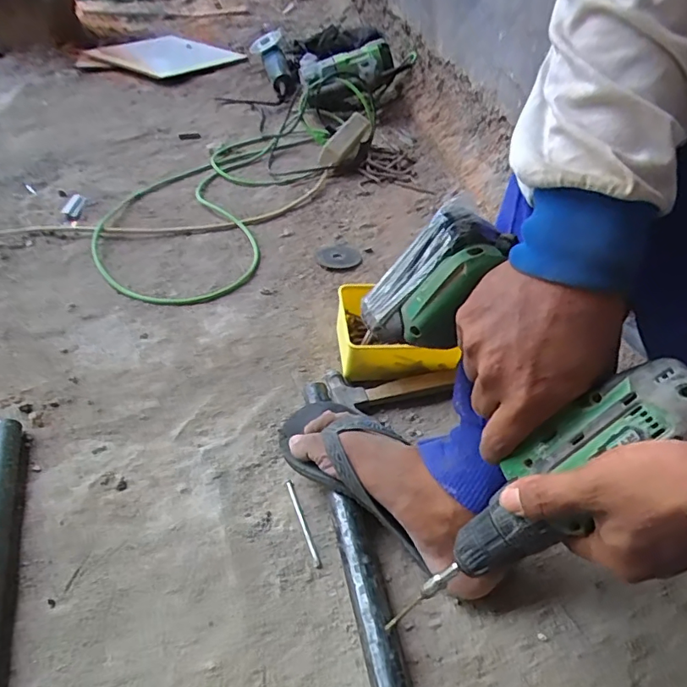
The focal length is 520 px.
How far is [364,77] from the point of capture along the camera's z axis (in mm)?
1252

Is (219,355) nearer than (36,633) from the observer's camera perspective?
No

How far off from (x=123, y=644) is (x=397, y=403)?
0.369m

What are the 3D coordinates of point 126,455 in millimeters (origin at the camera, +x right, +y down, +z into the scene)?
(-243, 126, 583)

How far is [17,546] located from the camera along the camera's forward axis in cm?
49.9

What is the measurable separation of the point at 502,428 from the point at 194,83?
1467mm

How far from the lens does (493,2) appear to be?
0.827 m

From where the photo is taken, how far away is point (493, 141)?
35.81 inches

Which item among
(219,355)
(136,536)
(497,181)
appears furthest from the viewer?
(497,181)

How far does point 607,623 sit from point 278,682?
0.292 metres

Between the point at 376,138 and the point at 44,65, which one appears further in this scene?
the point at 44,65

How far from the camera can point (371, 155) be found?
1132mm

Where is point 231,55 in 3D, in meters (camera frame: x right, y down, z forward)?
(-0.358, -0.919, 1.661)

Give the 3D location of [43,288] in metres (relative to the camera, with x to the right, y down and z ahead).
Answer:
(-0.461, -0.085, 0.799)

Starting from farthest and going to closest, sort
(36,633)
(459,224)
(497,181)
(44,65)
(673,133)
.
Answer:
(44,65), (497,181), (36,633), (459,224), (673,133)

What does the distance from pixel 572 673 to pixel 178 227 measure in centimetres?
83.2

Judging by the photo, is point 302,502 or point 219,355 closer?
point 302,502

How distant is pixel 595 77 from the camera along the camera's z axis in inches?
11.38

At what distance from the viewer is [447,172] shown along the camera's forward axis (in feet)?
3.453

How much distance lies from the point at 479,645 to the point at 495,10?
0.875 m

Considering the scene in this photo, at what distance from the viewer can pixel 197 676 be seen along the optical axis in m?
0.425

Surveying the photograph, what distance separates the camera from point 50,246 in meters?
0.857

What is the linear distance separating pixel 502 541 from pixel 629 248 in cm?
19.9
